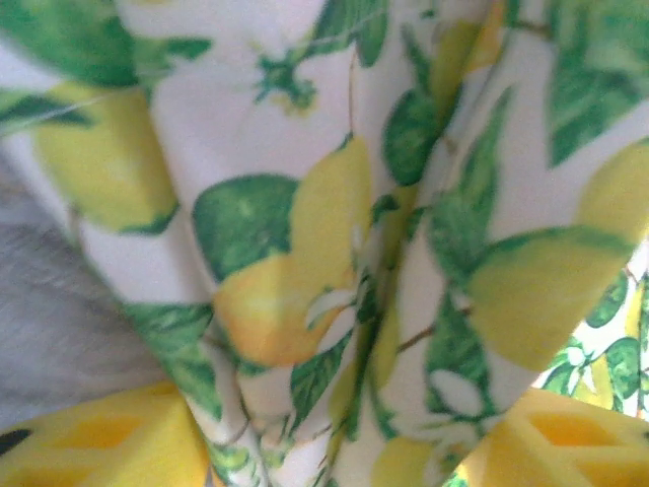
Find the distance between the spot at pixel 620,301 and the spot at pixel 587,355. I need it in m.
=> 0.019 m
Which is nearer in depth, the spot at pixel 620,301 or the spot at pixel 12,328?
=> the spot at pixel 12,328
how far is it the spot at pixel 12,328 to the spot at pixel 58,134
I need it in m.
=> 0.044 m
quick check: the spot at pixel 20,45 or the spot at pixel 587,355 closer to cam?
=> the spot at pixel 20,45
